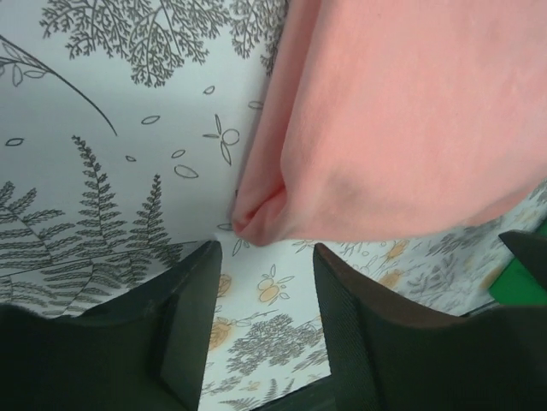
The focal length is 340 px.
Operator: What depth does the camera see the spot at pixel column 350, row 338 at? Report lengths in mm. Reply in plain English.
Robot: I'd say 80 mm.
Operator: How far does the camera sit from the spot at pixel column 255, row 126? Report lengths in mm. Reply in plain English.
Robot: That's 126 mm.
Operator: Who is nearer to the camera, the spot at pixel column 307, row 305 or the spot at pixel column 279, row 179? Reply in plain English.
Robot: The spot at pixel column 279, row 179 is closer.
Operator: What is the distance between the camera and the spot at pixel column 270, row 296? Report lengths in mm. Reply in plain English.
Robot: Estimated at 194 mm.
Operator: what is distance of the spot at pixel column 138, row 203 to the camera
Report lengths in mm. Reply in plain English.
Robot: Its depth is about 120 mm.
